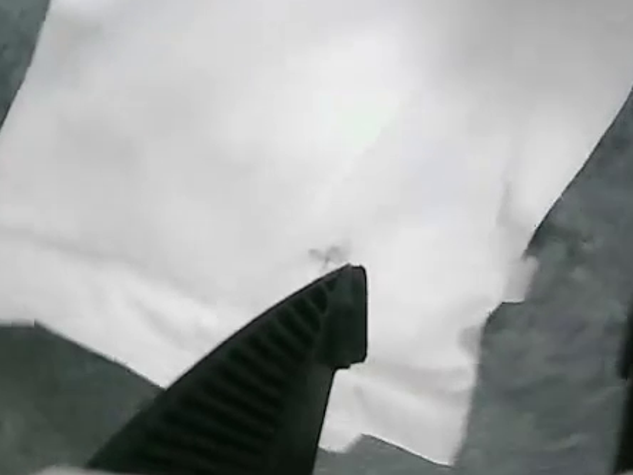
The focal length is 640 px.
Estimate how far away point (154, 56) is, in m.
0.191
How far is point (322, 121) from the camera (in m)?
0.195
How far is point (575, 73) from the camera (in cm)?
18.6
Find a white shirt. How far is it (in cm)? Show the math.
Pixel: (330, 82)
Edges: (46, 19), (548, 210)
Size in the image = √((548 − 46)² + (210 − 19)²) = 537 px
True size ≈ 16.1 cm
Distance = focal length × true size ÷ size in the image = 640 × 16.1 ÷ 537 = 19.2 cm
